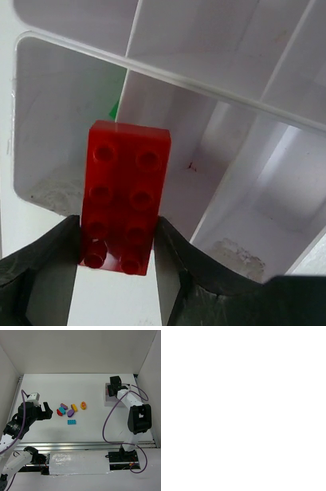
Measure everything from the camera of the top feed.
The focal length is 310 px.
width (the red brick near 125,187) ... 3.2 centimeters
the red brick near 125,187 camera range ... 13.0 centimeters
the red brick near 125,187 len ... 6.8 centimeters
